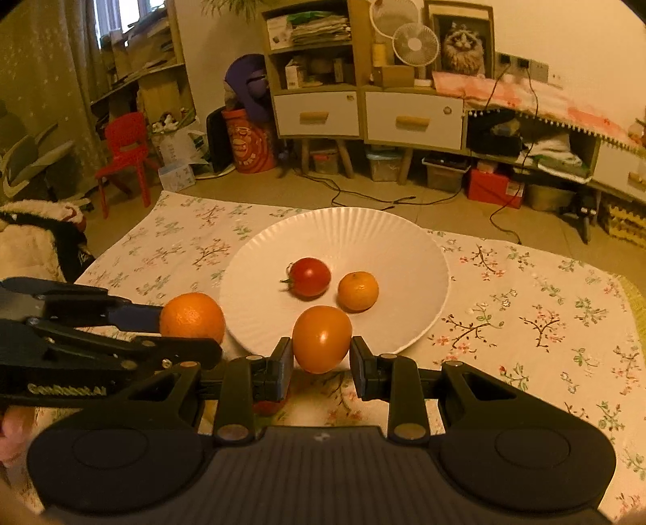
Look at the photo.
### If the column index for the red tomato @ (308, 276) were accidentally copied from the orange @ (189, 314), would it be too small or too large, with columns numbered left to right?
too small

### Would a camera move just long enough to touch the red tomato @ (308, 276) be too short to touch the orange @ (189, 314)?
no

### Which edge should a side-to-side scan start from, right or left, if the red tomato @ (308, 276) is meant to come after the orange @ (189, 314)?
left

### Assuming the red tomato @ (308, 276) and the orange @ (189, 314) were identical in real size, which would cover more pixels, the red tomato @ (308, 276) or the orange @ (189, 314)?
the orange

